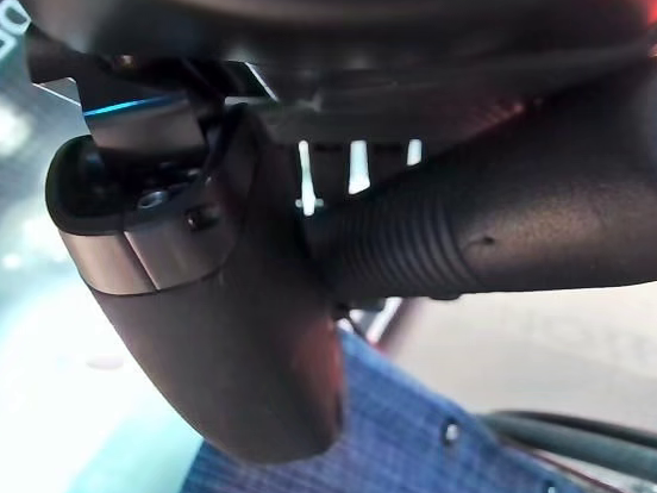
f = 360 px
How far back from the lens is the spot at pixel (444, 232) (millimeters)? Roughly is fine.

68 mm

So how far away from us is the spot at pixel (444, 206) in this picture (millimeters)? Roughly is fine.

67 mm

Estimate the distance between the camera and the spot at pixel (155, 337). I need it in millimeters. Roughly is fine.

70 mm

I'm wondering how far the spot at pixel (141, 337) is from the spot at pixel (155, 337). I need it in millimeters. Roughly is fine.

3 mm

What's the depth to the spot at pixel (127, 336) (millimeters)? Roughly is fine.

71 mm

